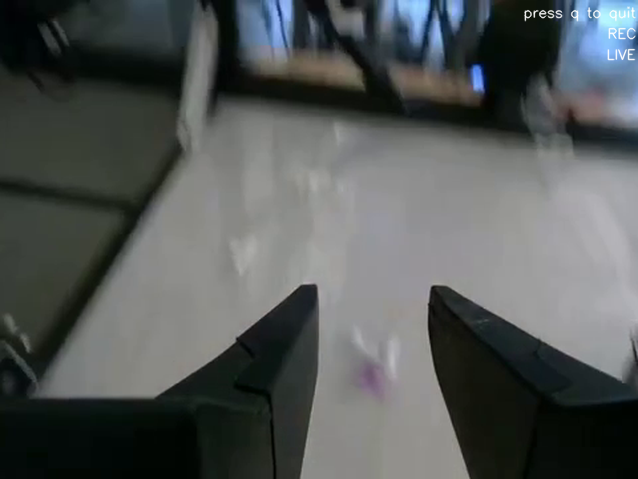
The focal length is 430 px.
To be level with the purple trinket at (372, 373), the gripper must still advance 0.144 m.
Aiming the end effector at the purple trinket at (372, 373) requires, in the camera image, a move down.
